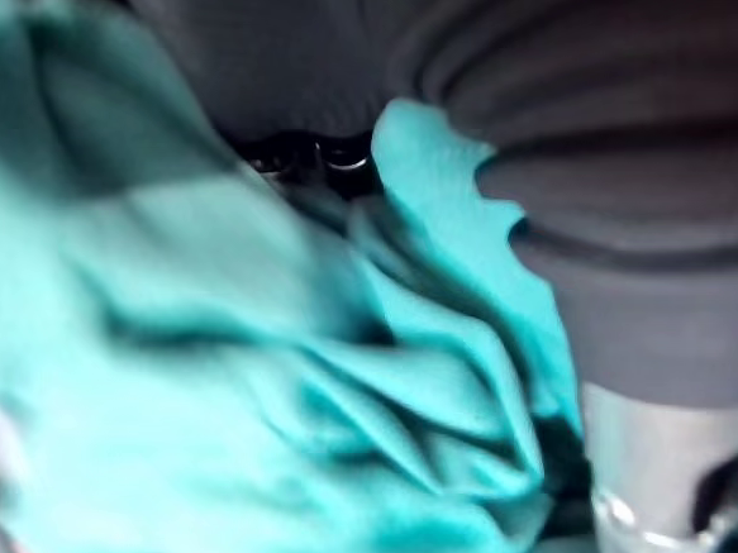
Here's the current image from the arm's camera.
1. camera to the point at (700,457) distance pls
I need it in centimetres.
7.4 centimetres.
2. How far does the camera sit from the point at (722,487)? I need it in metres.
0.078 metres.
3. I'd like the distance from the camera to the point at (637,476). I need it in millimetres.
84 millimetres.
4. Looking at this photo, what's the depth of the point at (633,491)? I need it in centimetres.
8.6 centimetres.
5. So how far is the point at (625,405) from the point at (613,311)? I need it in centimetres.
2.4 centimetres.
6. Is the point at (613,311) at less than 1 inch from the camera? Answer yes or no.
No.
